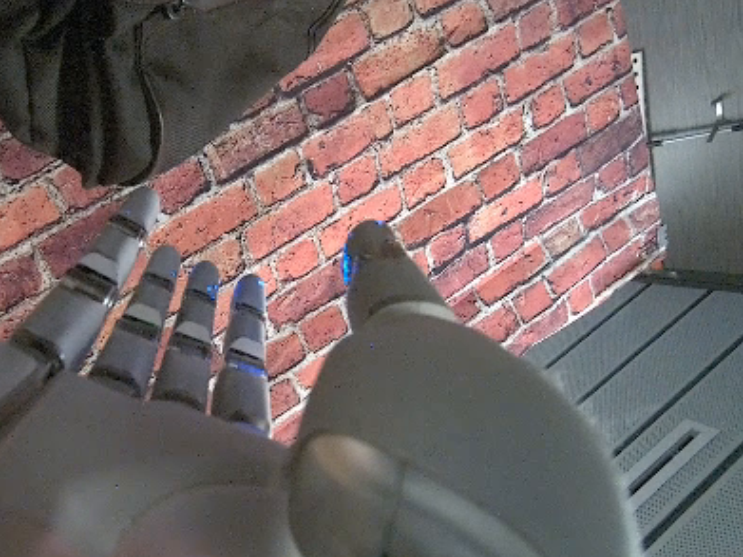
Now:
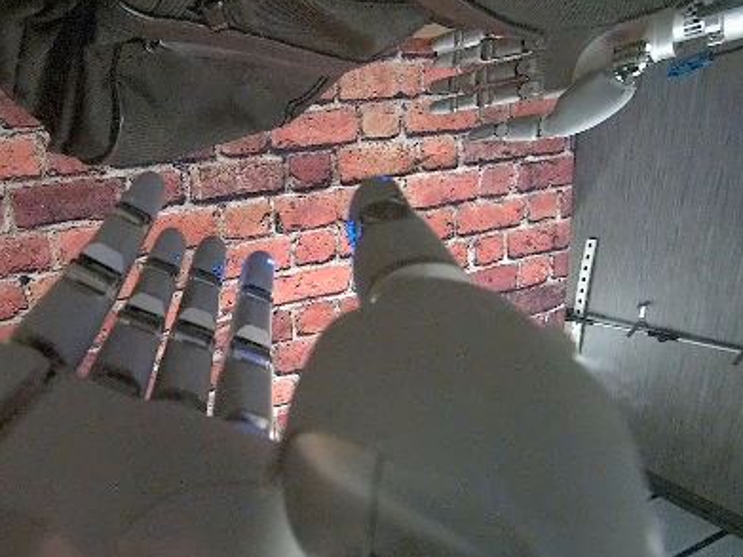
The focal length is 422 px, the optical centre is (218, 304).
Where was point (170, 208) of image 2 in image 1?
[198, 198]
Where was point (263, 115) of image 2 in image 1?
[285, 53]
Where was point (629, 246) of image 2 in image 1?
[683, 42]
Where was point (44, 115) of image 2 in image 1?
[68, 148]
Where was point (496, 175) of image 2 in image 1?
[534, 21]
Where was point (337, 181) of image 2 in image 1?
[361, 99]
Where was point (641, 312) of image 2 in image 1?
[717, 110]
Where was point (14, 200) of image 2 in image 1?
[44, 253]
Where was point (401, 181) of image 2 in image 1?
[431, 70]
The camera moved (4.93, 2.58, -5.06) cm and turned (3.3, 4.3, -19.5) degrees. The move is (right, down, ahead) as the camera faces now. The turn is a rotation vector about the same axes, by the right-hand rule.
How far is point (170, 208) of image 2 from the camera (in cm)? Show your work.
In image 1: (198, 198)
Lens distortion: small, but non-square pixels can throw off triangulation
Depth: about 74.7 cm
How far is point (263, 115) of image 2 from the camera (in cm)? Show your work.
In image 1: (285, 53)
Lens distortion: small, but non-square pixels can throw off triangulation
Depth: about 46.3 cm
